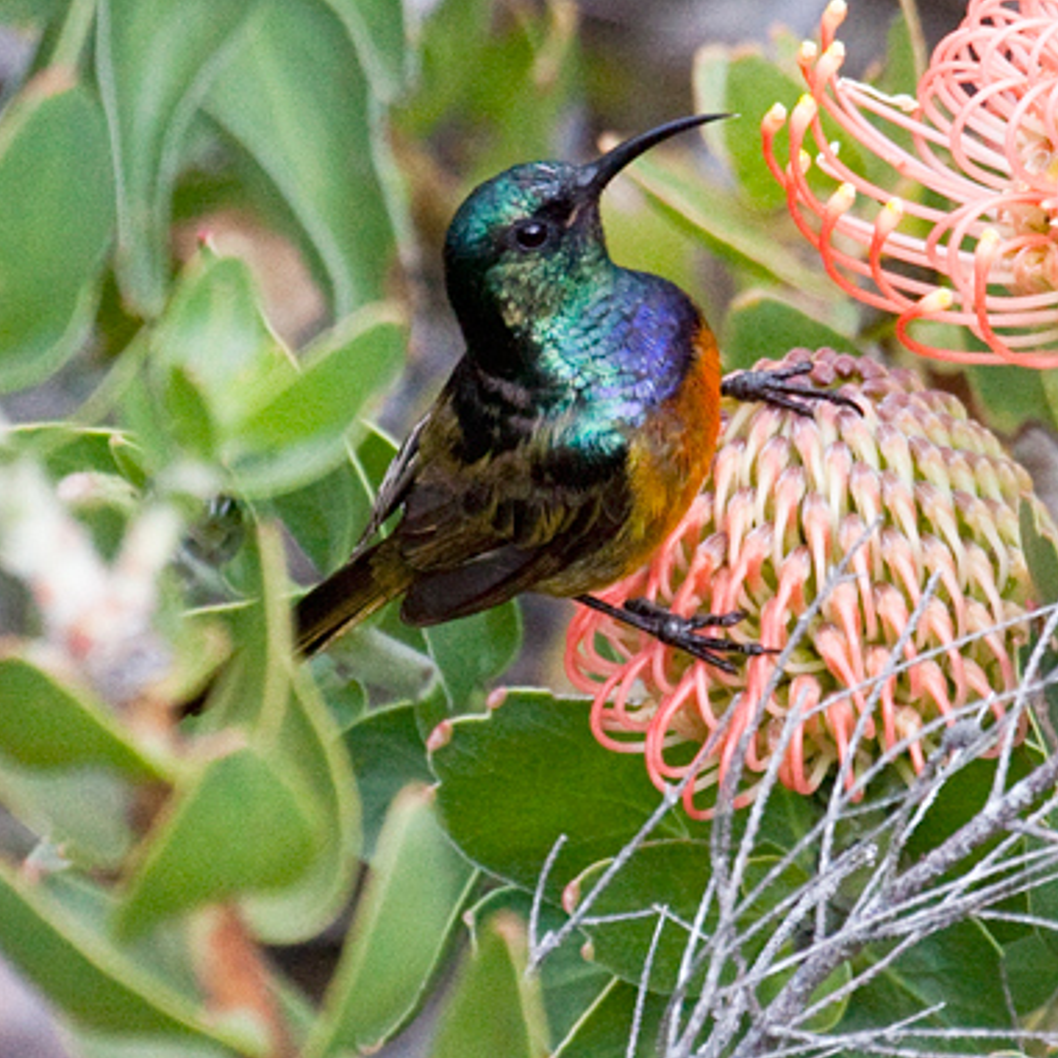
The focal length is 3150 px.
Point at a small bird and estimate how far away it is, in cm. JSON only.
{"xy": [553, 420], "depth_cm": 42.1}
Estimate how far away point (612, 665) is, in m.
0.382
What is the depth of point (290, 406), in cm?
32.0
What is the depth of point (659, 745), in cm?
35.3
